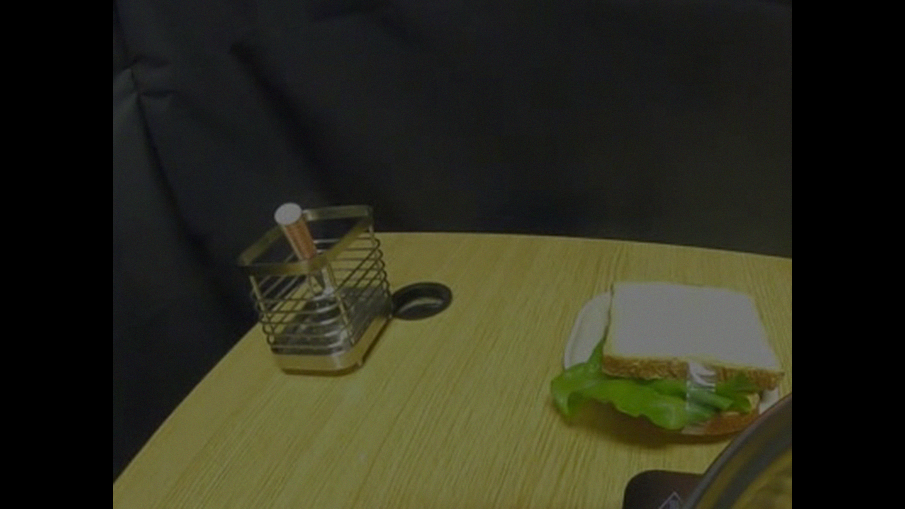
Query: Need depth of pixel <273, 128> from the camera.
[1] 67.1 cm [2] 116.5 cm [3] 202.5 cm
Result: 1
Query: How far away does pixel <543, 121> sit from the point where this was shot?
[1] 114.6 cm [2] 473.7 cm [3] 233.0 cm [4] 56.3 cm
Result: 4
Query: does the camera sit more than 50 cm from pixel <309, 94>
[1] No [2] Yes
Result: 2
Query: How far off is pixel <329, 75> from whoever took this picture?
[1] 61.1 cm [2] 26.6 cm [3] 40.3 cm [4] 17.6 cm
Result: 1
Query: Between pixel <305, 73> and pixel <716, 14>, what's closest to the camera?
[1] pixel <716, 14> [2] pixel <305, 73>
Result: 1
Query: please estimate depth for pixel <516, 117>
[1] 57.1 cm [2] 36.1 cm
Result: 1
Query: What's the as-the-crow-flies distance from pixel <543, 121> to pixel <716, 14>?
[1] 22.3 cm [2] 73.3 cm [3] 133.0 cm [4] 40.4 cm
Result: 1
